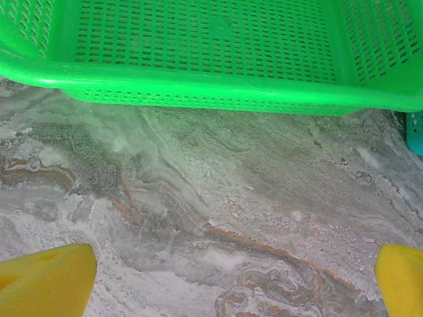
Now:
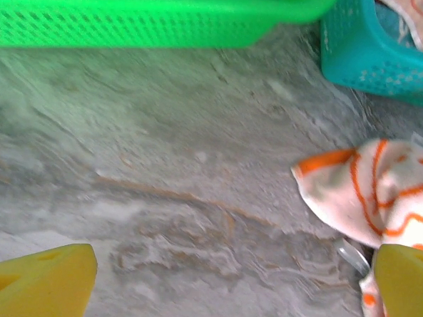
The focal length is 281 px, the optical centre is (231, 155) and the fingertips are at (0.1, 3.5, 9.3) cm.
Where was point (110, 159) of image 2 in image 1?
[221, 210]
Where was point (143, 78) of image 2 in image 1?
[251, 138]
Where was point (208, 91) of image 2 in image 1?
[305, 154]
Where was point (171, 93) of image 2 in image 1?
[274, 154]
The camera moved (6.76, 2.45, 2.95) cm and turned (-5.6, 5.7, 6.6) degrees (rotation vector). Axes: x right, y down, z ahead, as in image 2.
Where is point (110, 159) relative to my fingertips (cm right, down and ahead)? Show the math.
Match in image 1: (221, 210)
Lens distortion: small
Without the rotation = (221, 210) rotated by (5.6, -5.7, -6.6) degrees = (198, 185)
Shift in x = 198 − 110 = 88 px
Pixels from centre = 198 − 231 = -33 px
Depth = (focal length × move right − pixels from centre × move ahead) / shift = (281 × 6.76 − (-33) × 2.95) / 88 = (1899.56 − (-97.35)) / 88 = 1996.91 / 88 = 22.7 cm
Right of the camera = (x − centre x) × depth / focal length = (110 − 231) × 22.7 / 281 = -9.8 cm
Down from the camera = (y − centre y) × depth / focal length = (159 − 155) × 22.7 / 281 = 0.3 cm
Offset = (right, down, depth) − fingertips = (-9.8, 0.3, 22.7) − (0.1, 3.5, 9.3) = (-9.9, -3.2, 13.4) cm
Would the fingertips close on that exact spot? no
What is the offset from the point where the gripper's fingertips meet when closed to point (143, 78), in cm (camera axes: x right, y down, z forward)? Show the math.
Match in image 1: (251, 138)
Lens distortion: small
Without the rotation = (251, 138) rotated by (5.6, -5.7, -6.6) degrees = (219, 110)
Shift in x = 219 − 143 = 76 px
Pixels from centre = 219 − 231 = -12 px
Depth = (focal length × move right − pixels from centre × move ahead) / shift = (281 × 6.76 − (-12) × 2.95) / 76 = (1899.56 − (-35.4)) / 76 = 1934.96 / 76 = 25.5 cm
Right of the camera = (x − centre x) × depth / focal length = (143 − 231) × 25.5 / 281 = -8.0 cm
Down from the camera = (y − centre y) × depth / focal length = (78 − 155) × 25.5 / 281 = -7.0 cm
Offset = (right, down, depth) − fingertips = (-8.0, -7.0, 25.5) − (0.1, 3.5, 9.3) = (-8.1, -10.5, 16.2) cm
Would the fingertips close on that exact spot? no
